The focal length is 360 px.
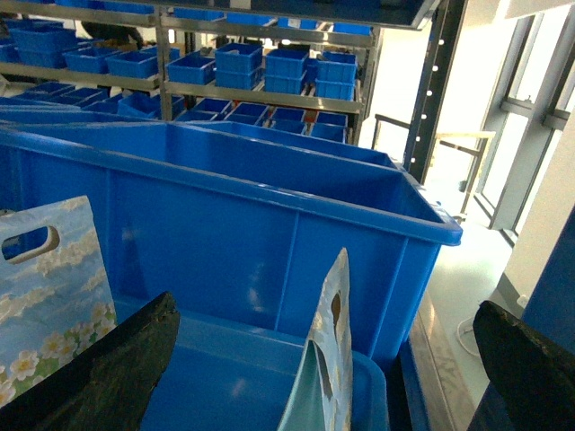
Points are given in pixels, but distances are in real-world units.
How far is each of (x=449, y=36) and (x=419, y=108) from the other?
13.8 cm

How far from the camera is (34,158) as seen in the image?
34.8 centimetres

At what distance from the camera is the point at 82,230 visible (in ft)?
0.957

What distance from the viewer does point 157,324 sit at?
0.084 meters

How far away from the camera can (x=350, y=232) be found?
1.036ft

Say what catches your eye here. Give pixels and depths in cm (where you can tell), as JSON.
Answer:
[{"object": "edge-on bag", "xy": [328, 355], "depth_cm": 16.9}, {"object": "rack shelves", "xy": [260, 98]}]

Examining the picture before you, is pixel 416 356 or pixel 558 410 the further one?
pixel 416 356

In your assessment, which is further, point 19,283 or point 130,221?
point 130,221

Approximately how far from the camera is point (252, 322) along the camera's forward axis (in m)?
0.361

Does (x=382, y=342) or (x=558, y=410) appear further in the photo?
(x=382, y=342)

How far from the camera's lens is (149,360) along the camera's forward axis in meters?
0.083

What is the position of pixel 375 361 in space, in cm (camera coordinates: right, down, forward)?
(8.1, 14.1, 36.5)

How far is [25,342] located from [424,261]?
1.027 ft

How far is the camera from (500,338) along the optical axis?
88 mm

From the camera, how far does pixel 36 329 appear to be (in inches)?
9.95

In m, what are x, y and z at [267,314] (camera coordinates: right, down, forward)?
(-0.028, 0.091, 0.355)

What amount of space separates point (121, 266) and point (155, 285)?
41 millimetres

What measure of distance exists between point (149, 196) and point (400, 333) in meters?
0.274
